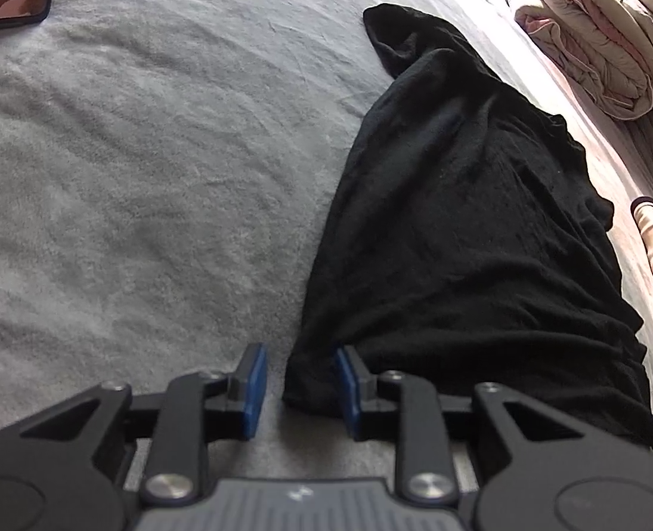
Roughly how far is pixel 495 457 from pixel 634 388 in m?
0.326

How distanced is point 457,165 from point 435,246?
9.2cm

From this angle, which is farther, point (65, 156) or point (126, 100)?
point (126, 100)

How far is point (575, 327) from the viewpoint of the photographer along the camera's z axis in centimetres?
28.8

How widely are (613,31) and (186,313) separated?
128.8 cm

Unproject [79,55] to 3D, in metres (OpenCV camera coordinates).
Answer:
(-0.121, -0.104, 0.179)

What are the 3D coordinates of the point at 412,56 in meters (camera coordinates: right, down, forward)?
(0.078, -0.182, 0.356)

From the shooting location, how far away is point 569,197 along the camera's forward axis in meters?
0.431

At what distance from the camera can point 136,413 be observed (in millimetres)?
85

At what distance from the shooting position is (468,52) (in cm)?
38.5

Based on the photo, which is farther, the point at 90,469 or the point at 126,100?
the point at 126,100

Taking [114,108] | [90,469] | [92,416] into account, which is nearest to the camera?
[90,469]

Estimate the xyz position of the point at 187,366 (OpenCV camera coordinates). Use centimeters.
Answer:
(-4.7, 3.5, 14.5)

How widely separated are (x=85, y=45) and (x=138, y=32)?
3.3 cm

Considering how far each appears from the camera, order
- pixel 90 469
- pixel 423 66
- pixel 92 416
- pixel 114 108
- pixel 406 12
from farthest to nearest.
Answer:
pixel 406 12
pixel 423 66
pixel 114 108
pixel 92 416
pixel 90 469

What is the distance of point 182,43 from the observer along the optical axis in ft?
0.722

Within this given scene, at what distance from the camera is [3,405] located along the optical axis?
100 mm

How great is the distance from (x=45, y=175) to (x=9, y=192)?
0.017 metres

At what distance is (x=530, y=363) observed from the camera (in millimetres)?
239

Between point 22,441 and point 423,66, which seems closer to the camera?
point 22,441

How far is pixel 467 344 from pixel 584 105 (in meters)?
0.978

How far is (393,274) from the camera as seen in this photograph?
21.5 centimetres

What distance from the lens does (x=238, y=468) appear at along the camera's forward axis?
135 millimetres
